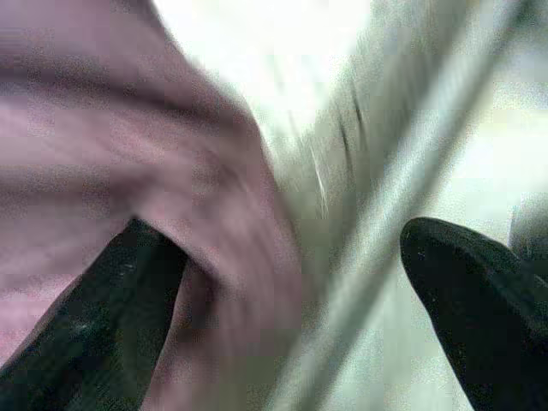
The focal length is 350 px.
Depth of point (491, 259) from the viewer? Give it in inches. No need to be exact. Approx. 3 in.
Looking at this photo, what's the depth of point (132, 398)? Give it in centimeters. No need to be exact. Approx. 7 cm.
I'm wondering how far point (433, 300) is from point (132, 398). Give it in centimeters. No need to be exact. Approx. 7 cm.
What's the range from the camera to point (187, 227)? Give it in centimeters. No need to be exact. Approx. 7 cm.
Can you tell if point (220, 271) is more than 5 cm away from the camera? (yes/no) Yes.
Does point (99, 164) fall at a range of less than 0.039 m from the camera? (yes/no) No.
